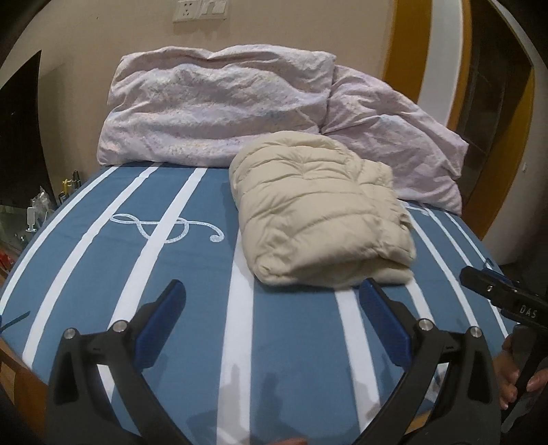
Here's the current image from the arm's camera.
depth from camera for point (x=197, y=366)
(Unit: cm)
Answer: 15.4 centimeters
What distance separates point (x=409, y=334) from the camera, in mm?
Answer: 60 millimeters
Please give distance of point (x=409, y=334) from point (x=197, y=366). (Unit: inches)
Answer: 7.1 inches
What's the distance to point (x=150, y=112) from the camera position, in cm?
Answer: 41.3 centimeters
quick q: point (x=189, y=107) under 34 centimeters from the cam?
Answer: no
